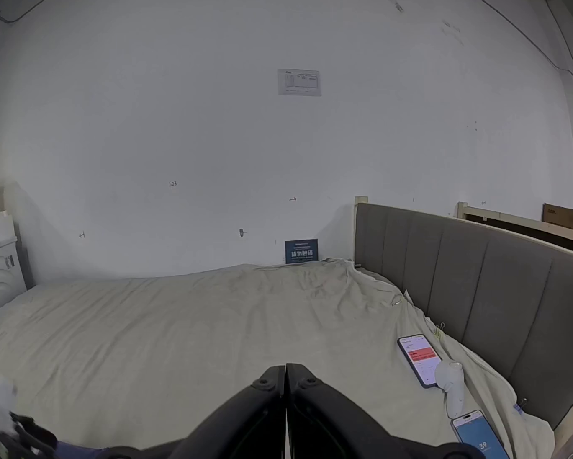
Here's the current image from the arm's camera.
distance from camera to point <104, 272> = 112.3 centimetres
less depth (point <199, 448> vs point <315, 59>) = point <199, 448>
point <477, 178> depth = 134.9 centimetres
how much farther point <344, 113> is than point <417, 437> = 93.4 centimetres
point <119, 426> range from camera = 26.3 centimetres
straight-line distance point <344, 113> to point <417, 437> = 134.6 centimetres
